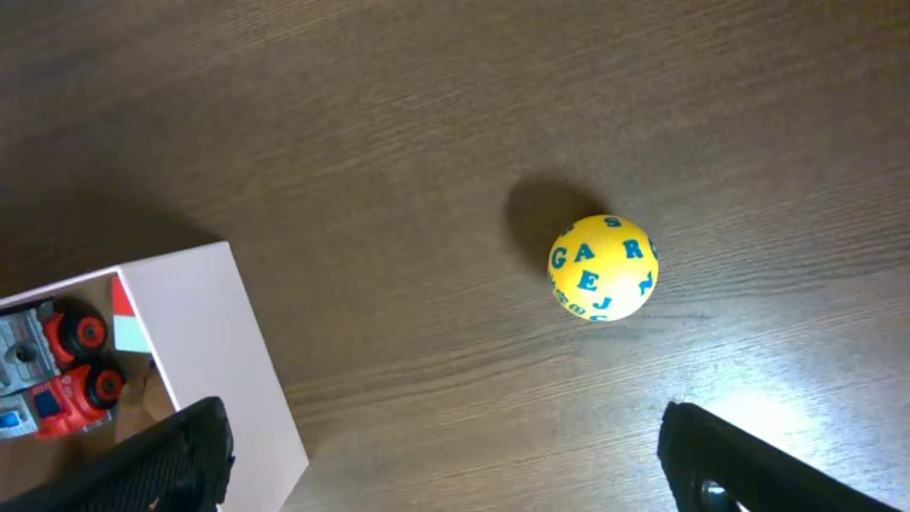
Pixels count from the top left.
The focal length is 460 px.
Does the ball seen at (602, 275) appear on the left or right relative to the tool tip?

The ball seen at (602, 275)? right.

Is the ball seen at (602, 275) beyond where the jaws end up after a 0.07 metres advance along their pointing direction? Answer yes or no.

Yes

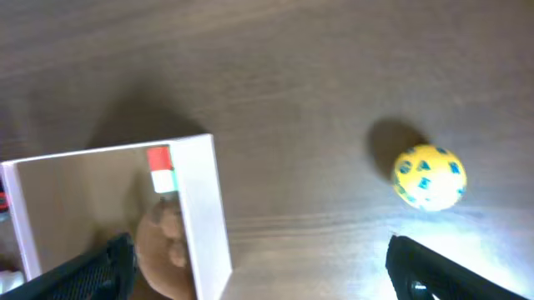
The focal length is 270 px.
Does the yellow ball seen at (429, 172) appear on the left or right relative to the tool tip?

The yellow ball seen at (429, 172)? right.

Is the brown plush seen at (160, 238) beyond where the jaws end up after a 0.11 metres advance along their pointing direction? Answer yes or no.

Yes

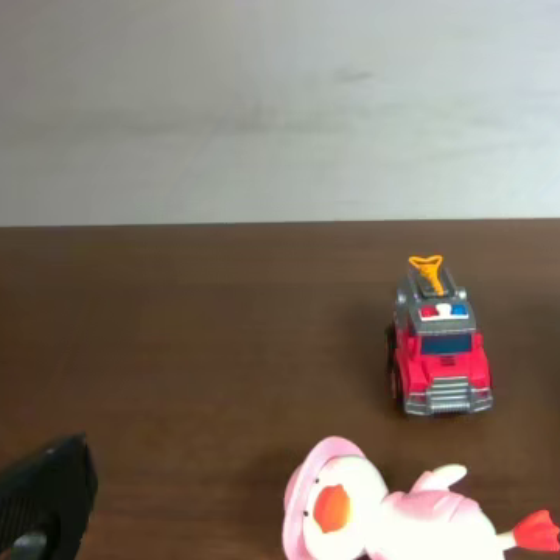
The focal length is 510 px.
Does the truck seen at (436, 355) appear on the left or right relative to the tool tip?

The truck seen at (436, 355)? right.

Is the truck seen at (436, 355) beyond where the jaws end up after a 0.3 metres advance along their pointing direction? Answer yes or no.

No

